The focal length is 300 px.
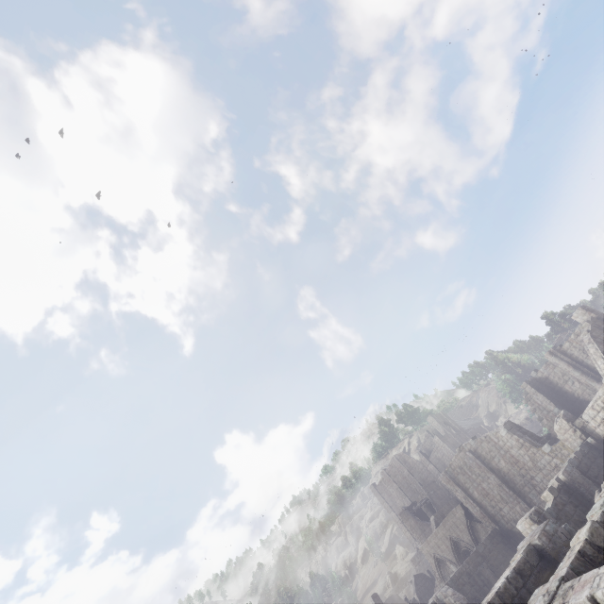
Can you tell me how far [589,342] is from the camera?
24.2 meters

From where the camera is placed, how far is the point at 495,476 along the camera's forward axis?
28.2 metres

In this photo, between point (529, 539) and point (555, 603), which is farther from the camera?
point (529, 539)

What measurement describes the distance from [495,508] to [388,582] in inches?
2694

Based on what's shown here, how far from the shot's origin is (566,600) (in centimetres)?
612

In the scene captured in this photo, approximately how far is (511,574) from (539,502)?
71.5 ft

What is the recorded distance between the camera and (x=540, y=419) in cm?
3288

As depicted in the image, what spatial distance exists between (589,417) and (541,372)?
1135 centimetres

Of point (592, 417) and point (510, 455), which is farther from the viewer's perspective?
point (510, 455)

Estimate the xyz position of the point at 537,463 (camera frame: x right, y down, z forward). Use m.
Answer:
(19.71, 13.55, 25.28)

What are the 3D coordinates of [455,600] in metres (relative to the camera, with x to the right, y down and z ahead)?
(11.52, 22.44, 22.69)

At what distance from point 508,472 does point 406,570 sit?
69.1 meters

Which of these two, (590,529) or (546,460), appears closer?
(590,529)

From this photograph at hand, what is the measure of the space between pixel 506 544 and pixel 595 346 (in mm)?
20169

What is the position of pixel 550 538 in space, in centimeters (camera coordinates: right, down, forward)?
(910, 865, 1105)

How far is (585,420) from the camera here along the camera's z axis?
21.9 metres

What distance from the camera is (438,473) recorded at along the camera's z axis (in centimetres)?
5522

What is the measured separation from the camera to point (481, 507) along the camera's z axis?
30.6m

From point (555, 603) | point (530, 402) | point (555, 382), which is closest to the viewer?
point (555, 603)

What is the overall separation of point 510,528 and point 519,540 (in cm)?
105

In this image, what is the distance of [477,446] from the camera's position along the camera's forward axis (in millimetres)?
29594

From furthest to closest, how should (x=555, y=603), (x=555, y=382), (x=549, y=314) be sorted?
(x=549, y=314) > (x=555, y=382) > (x=555, y=603)

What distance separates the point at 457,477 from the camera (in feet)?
106
